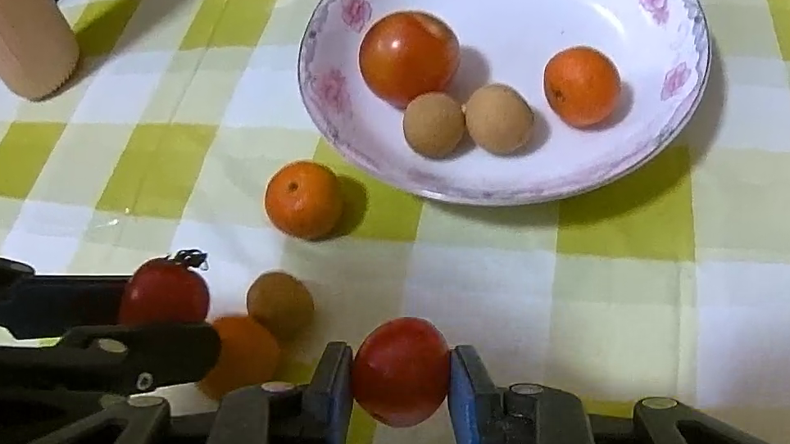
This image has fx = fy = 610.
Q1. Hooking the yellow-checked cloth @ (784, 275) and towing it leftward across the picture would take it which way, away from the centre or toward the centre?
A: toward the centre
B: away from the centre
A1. A

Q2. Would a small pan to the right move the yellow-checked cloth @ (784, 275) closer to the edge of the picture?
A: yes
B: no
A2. B

